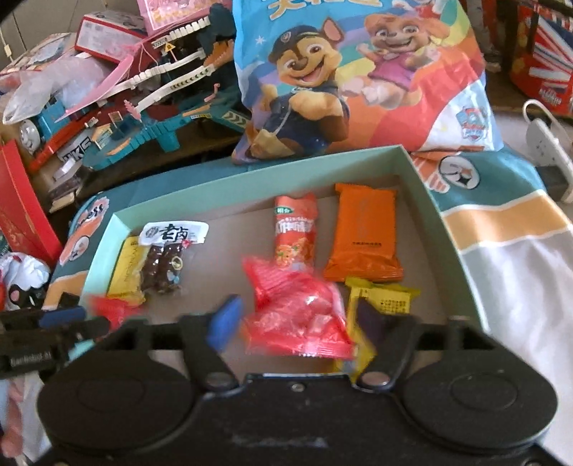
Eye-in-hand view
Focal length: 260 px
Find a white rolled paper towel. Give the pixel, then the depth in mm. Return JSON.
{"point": null, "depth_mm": null}
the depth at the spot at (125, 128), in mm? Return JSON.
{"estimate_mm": 485}
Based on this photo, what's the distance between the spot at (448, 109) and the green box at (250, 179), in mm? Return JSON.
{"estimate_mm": 258}
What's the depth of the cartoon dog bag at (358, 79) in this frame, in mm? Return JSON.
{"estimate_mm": 280}
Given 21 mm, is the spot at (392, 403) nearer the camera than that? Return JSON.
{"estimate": false}
